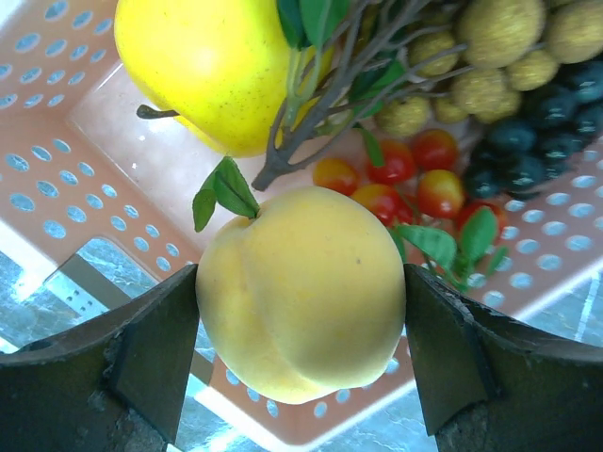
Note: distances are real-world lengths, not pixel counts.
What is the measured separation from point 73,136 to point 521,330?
209 mm

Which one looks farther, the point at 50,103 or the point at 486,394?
the point at 50,103

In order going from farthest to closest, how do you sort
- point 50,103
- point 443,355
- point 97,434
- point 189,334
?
1. point 50,103
2. point 189,334
3. point 443,355
4. point 97,434

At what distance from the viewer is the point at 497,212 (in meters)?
0.187

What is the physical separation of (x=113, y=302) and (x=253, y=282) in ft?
0.241

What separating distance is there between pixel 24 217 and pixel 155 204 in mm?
78

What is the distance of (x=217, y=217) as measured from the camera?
0.219m

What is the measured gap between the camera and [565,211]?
0.575 ft

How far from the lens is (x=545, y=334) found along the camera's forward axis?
8.0 cm

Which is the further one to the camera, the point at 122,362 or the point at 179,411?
the point at 179,411

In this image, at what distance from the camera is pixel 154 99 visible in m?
0.142

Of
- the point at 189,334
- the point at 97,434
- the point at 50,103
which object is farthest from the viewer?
the point at 50,103

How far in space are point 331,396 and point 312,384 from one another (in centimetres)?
8.5

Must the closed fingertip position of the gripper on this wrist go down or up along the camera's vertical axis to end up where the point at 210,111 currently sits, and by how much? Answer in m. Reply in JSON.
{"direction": "up", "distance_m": 0.060}

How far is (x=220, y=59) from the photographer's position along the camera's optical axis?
121 mm

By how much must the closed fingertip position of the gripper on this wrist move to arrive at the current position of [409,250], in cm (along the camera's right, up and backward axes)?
(5.6, 0.6, -4.3)

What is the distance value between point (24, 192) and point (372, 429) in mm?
291

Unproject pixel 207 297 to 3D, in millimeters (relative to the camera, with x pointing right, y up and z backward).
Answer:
(-33, -24, -122)

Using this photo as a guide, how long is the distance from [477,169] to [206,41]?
5.26 inches

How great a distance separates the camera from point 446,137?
0.199m

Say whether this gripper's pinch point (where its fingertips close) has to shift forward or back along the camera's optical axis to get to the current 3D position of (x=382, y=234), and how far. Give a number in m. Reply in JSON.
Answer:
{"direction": "back", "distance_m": 0.023}

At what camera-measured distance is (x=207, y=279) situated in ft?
0.401

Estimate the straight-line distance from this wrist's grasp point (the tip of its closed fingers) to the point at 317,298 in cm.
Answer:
4.1

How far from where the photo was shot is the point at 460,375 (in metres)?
0.093

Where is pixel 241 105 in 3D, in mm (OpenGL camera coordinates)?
(-23, 43, -131)

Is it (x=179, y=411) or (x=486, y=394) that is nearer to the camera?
(x=486, y=394)

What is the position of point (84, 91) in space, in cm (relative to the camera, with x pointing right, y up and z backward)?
(-11.3, 6.7, -18.4)
